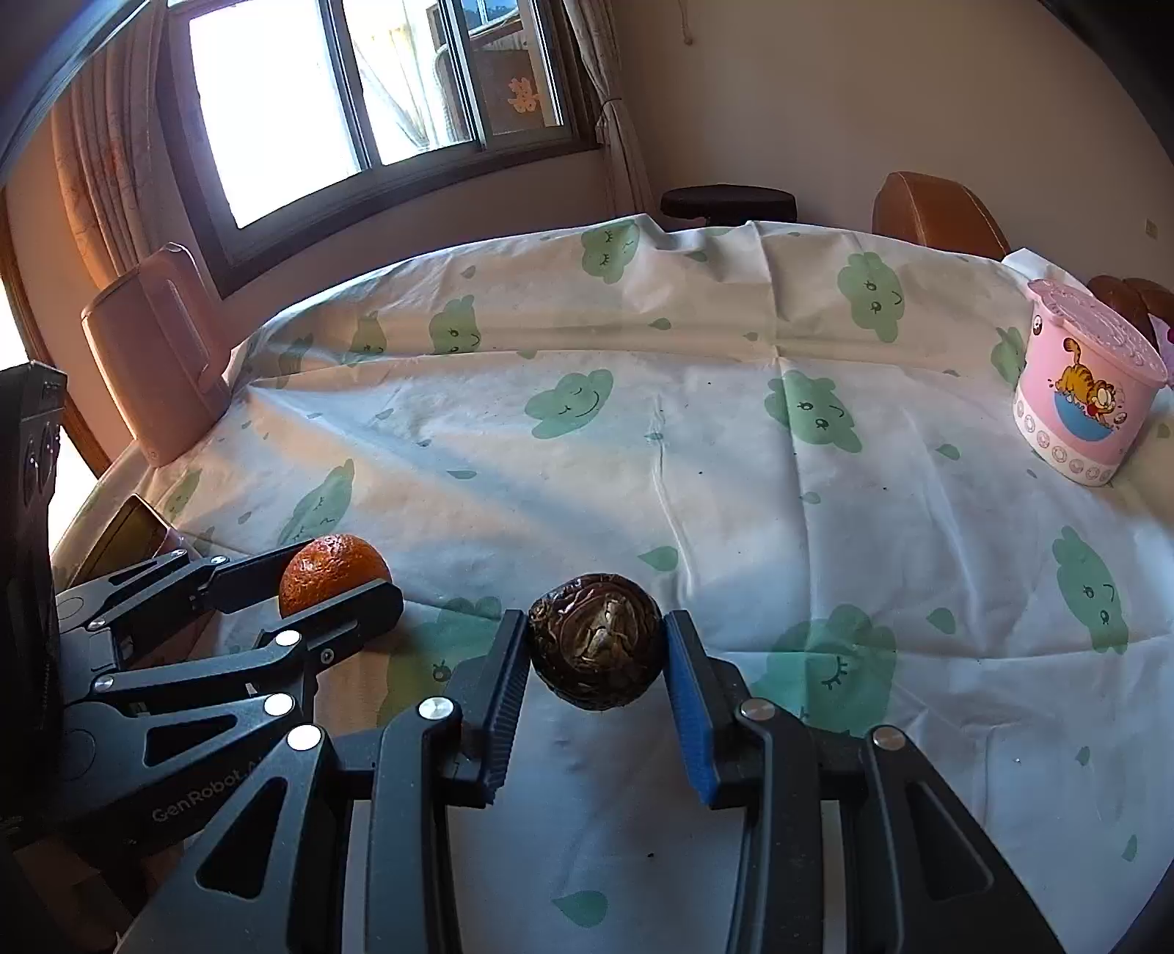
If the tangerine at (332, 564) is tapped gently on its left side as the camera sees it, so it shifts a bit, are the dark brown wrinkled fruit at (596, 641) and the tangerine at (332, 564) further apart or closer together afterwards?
closer together

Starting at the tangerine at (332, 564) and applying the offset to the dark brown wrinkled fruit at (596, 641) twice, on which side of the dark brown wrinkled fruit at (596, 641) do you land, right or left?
right

